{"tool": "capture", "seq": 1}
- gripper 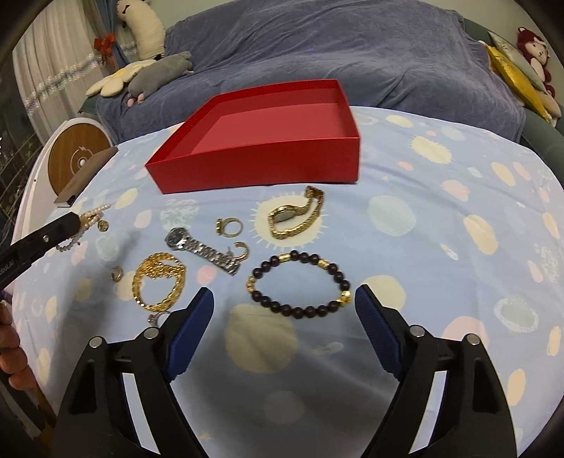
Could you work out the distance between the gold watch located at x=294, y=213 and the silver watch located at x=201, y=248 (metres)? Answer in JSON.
{"result_m": 0.089}
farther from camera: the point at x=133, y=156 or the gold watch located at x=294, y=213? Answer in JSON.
{"result": "point at x=133, y=156"}
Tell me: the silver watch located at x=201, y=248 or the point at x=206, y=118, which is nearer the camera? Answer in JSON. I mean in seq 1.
{"result": "silver watch located at x=201, y=248"}
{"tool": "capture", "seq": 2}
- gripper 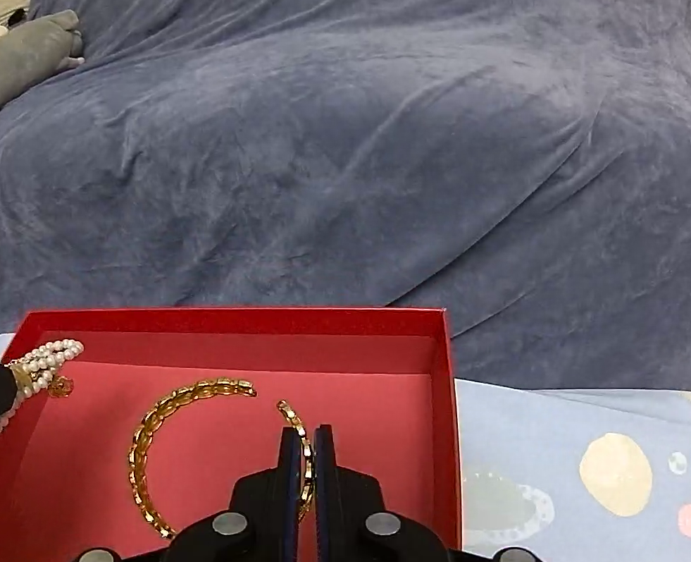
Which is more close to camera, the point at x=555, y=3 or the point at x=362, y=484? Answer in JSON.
{"result": "point at x=362, y=484"}
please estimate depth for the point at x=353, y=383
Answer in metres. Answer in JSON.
{"result_m": 0.220}
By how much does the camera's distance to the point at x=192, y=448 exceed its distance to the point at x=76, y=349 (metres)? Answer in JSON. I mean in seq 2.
{"result_m": 0.048}
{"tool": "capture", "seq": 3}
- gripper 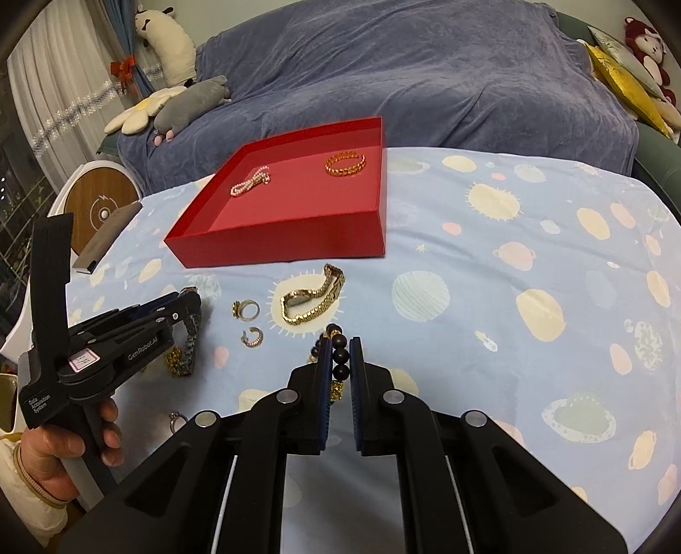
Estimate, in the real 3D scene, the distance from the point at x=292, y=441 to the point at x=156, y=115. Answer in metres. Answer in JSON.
{"result_m": 1.478}
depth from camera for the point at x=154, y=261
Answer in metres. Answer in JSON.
{"result_m": 0.319}
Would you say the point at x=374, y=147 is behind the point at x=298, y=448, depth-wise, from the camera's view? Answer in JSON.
{"result": true}
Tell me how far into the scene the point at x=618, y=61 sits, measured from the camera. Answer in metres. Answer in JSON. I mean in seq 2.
{"result_m": 0.612}
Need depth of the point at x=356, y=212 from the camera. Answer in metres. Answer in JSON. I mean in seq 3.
{"result_m": 0.196}
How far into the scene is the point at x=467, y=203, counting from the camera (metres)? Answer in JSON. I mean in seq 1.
{"result_m": 0.170}
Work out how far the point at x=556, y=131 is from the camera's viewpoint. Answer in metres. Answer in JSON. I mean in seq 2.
{"result_m": 0.523}
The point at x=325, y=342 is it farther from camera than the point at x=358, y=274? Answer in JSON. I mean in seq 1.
{"result": false}
